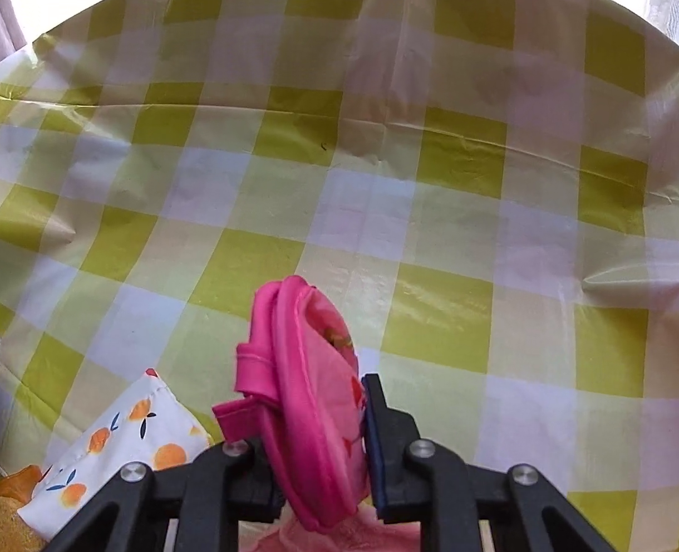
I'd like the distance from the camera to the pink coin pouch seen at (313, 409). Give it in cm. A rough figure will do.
~7cm
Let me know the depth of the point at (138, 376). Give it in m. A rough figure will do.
~0.16m
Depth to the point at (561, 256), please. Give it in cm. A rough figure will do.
~18cm
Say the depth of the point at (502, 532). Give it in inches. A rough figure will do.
~2in
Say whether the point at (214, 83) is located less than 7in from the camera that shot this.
no
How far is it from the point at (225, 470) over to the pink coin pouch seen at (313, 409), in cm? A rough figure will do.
~3cm
